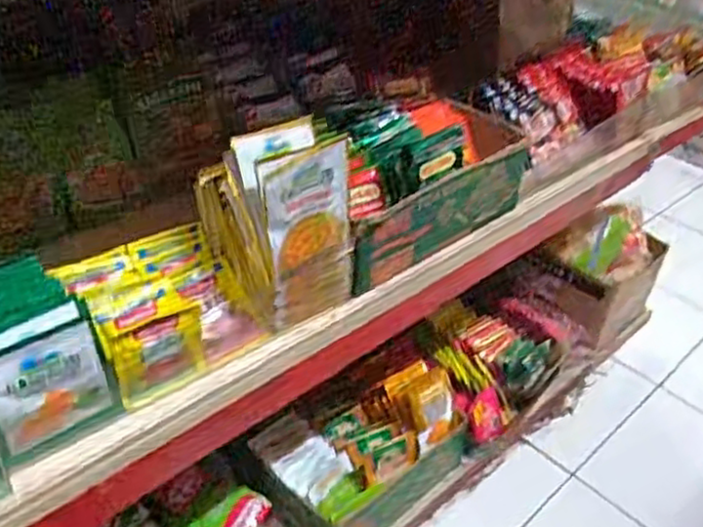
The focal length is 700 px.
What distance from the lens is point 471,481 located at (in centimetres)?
109.7

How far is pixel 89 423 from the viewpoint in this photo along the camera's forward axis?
1.656ft

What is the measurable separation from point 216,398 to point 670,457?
104.8cm

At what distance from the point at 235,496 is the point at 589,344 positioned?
64.1 cm

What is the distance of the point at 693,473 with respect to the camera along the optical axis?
1.27 meters

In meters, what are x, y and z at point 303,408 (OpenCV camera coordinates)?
(-0.064, 0.192, 0.937)

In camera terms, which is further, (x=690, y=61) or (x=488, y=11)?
(x=690, y=61)

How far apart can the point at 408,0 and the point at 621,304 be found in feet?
2.04

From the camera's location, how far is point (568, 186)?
848 millimetres

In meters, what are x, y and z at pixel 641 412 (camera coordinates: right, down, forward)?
(0.559, 0.287, 1.323)

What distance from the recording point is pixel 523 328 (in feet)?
3.84

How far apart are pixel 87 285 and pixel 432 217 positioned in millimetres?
305

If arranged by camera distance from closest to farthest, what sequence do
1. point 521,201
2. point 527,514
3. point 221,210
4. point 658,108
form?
point 221,210 → point 521,201 → point 658,108 → point 527,514

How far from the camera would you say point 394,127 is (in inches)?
28.49

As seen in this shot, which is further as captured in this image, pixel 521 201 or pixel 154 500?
pixel 154 500

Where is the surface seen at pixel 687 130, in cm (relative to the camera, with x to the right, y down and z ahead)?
(54.4, -21.6, 110.8)

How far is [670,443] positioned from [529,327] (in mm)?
400

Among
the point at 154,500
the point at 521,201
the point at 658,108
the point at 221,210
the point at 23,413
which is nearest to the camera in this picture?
the point at 23,413

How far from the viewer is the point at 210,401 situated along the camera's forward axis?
1.881ft

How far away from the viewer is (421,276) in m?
0.71

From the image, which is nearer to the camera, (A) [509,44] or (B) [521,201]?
(B) [521,201]

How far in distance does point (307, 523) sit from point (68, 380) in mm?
504

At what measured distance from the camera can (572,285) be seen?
1171 millimetres
